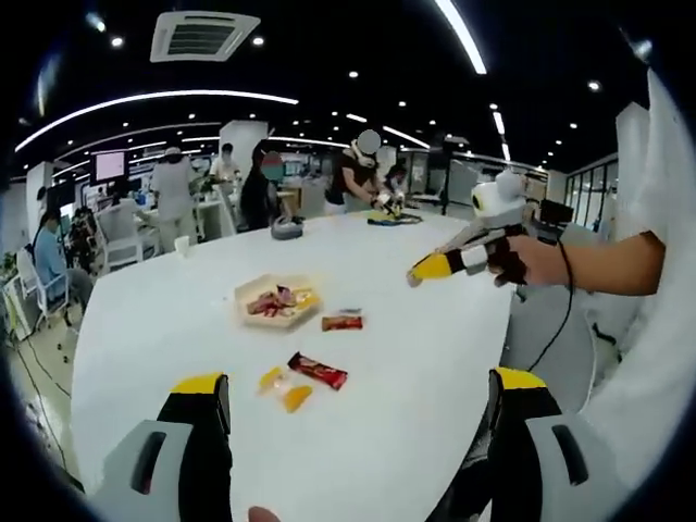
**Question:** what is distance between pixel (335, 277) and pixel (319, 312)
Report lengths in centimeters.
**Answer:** around 13.0 centimeters

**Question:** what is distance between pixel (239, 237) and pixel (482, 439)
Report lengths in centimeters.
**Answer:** around 85.3 centimeters

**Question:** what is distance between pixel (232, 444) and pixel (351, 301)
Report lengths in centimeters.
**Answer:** around 35.0 centimeters

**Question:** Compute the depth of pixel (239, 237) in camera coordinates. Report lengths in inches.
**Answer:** around 29.0 inches

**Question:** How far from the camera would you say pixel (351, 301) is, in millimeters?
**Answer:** around 473 millimeters

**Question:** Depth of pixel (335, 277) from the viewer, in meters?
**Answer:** around 0.545 meters

